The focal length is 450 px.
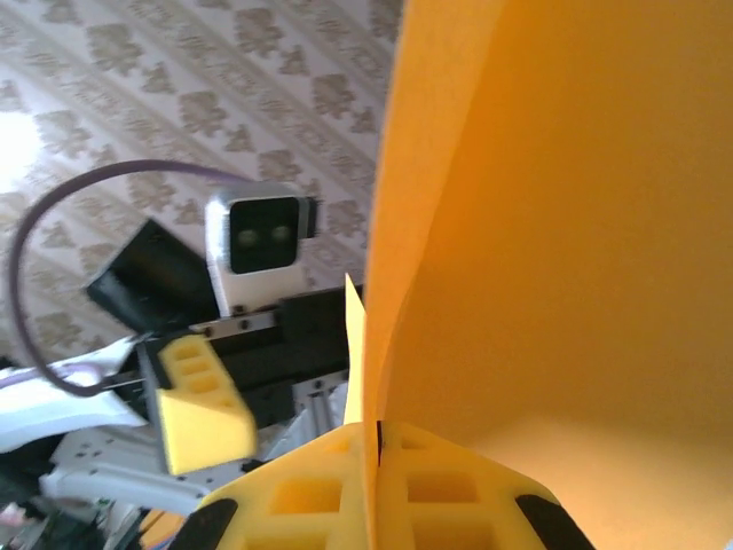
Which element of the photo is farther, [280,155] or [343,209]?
[343,209]

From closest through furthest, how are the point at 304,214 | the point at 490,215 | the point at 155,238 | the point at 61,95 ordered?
1. the point at 490,215
2. the point at 304,214
3. the point at 155,238
4. the point at 61,95

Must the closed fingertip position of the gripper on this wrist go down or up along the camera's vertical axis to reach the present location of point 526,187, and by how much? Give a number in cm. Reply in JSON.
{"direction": "up", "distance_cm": 6.3}

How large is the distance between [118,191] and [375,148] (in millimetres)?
401

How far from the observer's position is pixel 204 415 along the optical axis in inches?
6.40

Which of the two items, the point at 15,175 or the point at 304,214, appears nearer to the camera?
the point at 304,214

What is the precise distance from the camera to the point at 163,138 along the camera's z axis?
2.159 feet

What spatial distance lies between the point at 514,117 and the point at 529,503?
110 millimetres

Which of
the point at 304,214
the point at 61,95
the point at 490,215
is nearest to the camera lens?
the point at 490,215

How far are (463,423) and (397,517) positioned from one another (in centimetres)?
9.0

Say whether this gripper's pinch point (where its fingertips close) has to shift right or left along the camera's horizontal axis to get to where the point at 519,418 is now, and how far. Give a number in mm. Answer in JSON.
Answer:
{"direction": "right", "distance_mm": 48}

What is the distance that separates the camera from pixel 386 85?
0.702 m

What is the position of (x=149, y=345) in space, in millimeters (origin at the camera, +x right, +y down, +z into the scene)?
(-95, 31, 192)

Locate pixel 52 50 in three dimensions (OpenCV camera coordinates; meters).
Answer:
(-0.426, -0.300, 0.593)

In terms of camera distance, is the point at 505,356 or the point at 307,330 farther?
the point at 307,330

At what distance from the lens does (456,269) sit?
0.138 m

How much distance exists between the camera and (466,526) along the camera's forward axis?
5.8 cm

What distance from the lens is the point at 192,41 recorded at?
0.625 meters

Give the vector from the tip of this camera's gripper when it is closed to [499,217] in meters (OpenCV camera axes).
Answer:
(0.039, -0.053, 0.044)

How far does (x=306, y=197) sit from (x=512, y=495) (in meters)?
0.194

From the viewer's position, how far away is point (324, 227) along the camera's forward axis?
758mm

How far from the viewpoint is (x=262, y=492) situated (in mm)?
66

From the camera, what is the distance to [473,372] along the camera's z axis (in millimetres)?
143

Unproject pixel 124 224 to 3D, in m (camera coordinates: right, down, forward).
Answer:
(-0.379, -0.078, 0.685)

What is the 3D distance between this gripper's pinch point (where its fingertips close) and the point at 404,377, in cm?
4.6

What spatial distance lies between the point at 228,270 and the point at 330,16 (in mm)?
566
